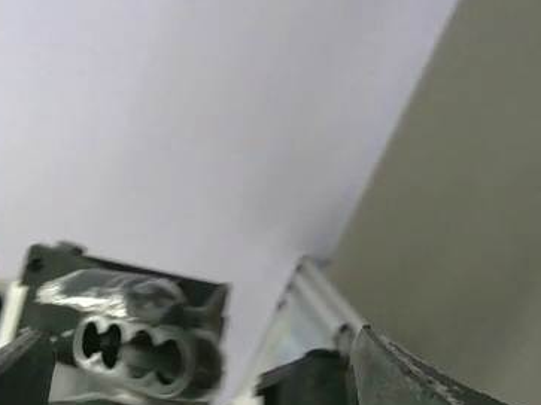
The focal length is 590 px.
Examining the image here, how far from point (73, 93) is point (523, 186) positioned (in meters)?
0.454

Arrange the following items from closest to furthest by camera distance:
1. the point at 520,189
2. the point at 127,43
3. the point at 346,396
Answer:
the point at 346,396
the point at 520,189
the point at 127,43

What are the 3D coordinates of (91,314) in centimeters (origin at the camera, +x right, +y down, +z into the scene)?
(-5.8, 3.7, 18.4)

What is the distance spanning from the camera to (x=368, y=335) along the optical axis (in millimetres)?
140

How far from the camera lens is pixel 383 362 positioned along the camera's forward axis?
0.124 meters

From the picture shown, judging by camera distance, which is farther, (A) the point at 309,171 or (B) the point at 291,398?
(A) the point at 309,171

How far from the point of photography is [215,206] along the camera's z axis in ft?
2.396

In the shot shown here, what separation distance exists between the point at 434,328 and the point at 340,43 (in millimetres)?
350

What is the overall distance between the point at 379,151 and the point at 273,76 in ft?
0.573

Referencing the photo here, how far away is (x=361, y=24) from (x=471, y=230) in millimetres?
294

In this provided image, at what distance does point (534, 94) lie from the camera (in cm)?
53.7

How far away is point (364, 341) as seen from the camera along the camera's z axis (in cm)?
14.1

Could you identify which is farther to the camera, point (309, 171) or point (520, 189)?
point (309, 171)

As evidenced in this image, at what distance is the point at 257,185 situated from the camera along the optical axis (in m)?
0.739

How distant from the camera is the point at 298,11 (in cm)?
68.3

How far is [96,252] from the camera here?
2.296 feet

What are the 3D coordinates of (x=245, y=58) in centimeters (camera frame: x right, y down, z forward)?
(-3.0, -16.1, 68.1)

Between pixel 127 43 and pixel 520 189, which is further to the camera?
pixel 127 43

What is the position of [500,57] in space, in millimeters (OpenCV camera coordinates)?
(217, -137, 591)

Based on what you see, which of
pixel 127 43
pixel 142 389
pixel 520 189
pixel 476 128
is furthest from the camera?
pixel 127 43

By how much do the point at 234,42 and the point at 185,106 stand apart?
8.9 centimetres

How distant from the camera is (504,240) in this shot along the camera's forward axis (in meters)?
0.510

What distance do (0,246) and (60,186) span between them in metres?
0.102
